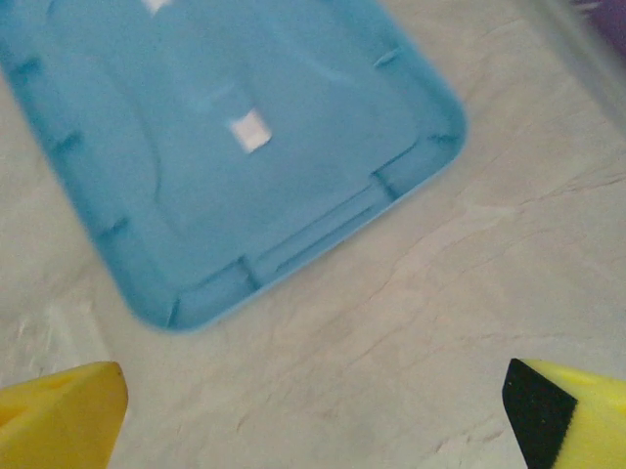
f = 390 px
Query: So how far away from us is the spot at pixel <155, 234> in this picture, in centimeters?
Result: 24.7 cm from the camera.
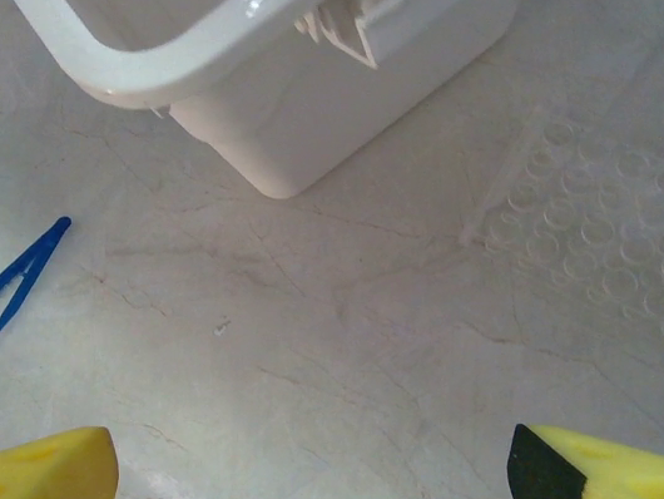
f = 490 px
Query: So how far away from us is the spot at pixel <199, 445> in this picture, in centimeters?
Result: 27.4 cm from the camera.
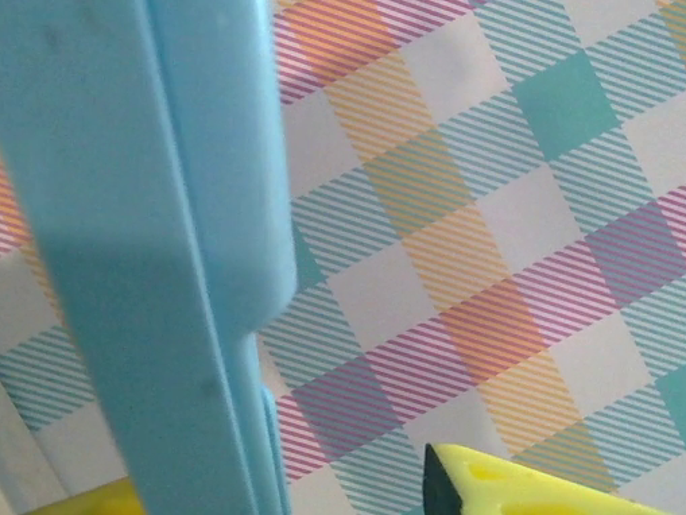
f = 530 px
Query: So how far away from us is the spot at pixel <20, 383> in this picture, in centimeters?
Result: 52.7 cm from the camera.
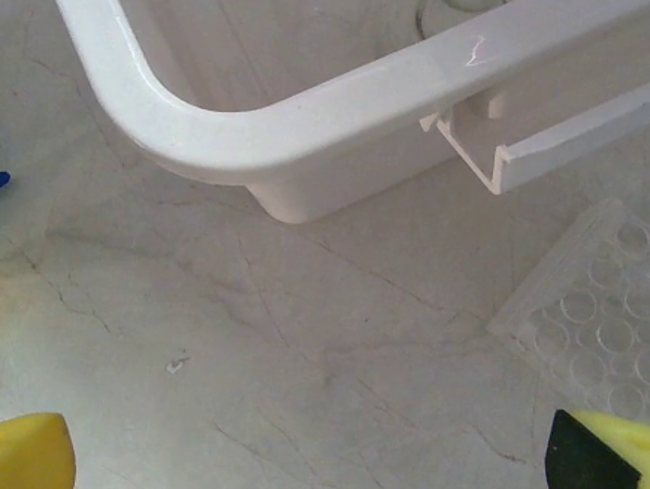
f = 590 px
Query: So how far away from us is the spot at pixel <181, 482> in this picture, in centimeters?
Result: 26.8 cm from the camera.
